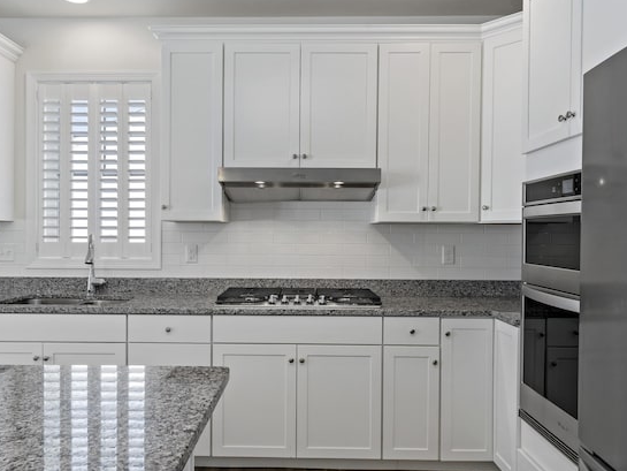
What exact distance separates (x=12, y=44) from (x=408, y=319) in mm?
2900

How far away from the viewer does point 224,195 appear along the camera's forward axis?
312 centimetres

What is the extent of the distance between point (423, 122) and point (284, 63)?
2.81 feet

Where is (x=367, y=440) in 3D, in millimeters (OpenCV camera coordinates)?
(282, 1072, 2786)

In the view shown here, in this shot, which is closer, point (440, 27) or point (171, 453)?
point (171, 453)

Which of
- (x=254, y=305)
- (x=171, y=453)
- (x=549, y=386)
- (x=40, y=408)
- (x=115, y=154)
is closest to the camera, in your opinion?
(x=171, y=453)

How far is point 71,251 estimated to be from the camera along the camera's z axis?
11.1ft

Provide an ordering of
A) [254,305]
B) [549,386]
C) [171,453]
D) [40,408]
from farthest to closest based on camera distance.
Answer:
[254,305], [549,386], [40,408], [171,453]

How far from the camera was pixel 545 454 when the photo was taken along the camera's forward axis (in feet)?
6.46

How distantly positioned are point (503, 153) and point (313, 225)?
120 centimetres

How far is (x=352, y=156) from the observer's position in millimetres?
3020

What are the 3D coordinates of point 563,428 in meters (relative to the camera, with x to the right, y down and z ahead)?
(0.81, 0.63, 1.74)

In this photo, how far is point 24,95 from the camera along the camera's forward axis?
133 inches

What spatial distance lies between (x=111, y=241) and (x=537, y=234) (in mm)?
2567

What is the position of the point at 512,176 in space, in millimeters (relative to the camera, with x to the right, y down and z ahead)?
(1074, -317, 2908)

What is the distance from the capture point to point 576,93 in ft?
5.74

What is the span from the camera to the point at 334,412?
2780 mm

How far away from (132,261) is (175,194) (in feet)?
2.14

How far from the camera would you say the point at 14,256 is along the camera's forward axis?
3396 mm

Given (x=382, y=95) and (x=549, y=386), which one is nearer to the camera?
(x=549, y=386)

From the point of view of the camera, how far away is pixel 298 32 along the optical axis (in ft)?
9.85

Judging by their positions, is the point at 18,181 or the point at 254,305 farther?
the point at 18,181

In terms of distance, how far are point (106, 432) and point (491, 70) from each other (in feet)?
9.04
